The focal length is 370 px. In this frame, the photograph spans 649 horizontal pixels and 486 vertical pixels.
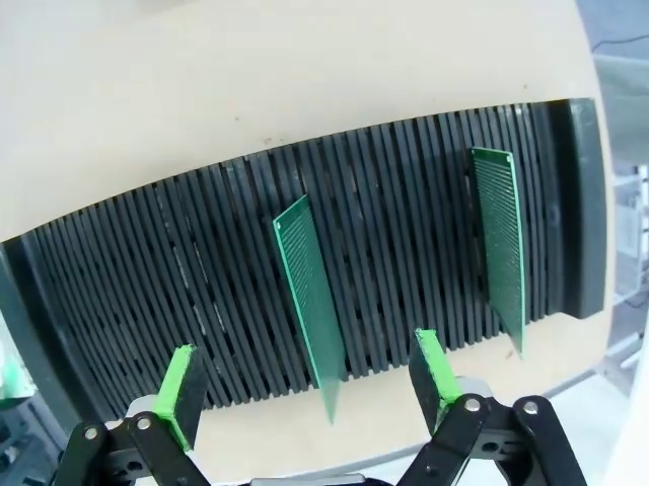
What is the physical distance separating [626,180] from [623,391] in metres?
1.072

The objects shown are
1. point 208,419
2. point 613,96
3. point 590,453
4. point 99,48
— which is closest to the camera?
point 99,48

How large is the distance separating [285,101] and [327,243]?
3.96 inches

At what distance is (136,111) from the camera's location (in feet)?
0.737

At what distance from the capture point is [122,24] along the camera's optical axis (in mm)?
206

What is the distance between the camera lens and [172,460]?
0.074 metres

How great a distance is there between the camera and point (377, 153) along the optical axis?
0.746 feet

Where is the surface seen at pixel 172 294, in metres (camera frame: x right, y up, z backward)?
(-0.105, -0.030, -0.238)

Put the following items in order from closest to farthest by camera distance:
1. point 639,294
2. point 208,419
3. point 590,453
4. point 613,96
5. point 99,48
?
1. point 99,48
2. point 208,419
3. point 613,96
4. point 590,453
5. point 639,294

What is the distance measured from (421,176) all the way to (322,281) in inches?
3.73

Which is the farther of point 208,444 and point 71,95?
point 208,444

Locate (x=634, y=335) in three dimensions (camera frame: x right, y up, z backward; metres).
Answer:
(1.592, -0.438, -1.376)

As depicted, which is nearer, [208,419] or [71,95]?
[71,95]

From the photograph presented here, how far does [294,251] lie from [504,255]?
0.410 feet

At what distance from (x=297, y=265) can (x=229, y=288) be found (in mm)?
78

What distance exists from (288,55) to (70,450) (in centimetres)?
24.7

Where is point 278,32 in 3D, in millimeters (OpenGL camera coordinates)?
(-33, 151, -221)

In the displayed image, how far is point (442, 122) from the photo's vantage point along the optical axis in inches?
8.87

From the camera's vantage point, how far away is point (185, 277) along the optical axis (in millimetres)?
238

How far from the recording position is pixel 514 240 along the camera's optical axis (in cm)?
18.1

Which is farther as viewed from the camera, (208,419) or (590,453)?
(590,453)

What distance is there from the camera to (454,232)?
0.245m

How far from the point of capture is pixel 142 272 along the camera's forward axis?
232 millimetres
